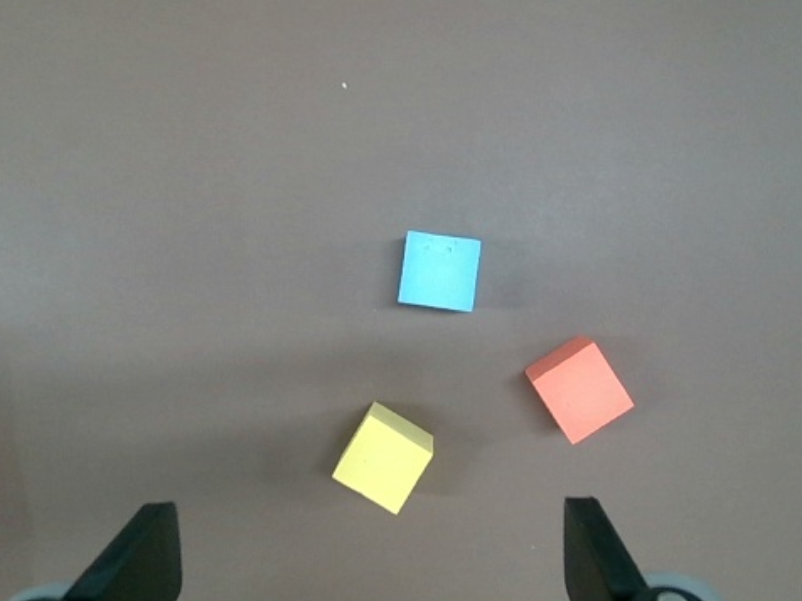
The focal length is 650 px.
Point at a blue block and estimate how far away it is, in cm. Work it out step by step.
Position in the image: (440, 273)
Edge pixels: (401, 266), (477, 277)
Size in pixels = sqrt((477 - 401)^2 + (277 - 266)^2) = 77 px
Physical size: about 6.3 cm
Distance = focal length * physical size / size in pixels = 650 * 6.3 / 77 = 53.2 cm
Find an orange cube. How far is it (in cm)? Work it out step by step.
Position in the image: (580, 391)
Edge pixels: (554, 350), (604, 426)
Size in pixels = sqrt((604 - 554)^2 + (426 - 350)^2) = 91 px
Physical size: about 7.4 cm
Distance = focal length * physical size / size in pixels = 650 * 7.4 / 91 = 52.9 cm
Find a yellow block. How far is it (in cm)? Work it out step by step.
Position in the image: (381, 457)
Edge pixels: (350, 437), (418, 478)
Size in pixels = sqrt((418 - 350)^2 + (478 - 437)^2) = 79 px
Physical size: about 6.4 cm
Distance = focal length * physical size / size in pixels = 650 * 6.4 / 79 = 52.7 cm
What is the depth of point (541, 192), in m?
0.588
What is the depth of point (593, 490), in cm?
58.9
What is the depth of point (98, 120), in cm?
59.5
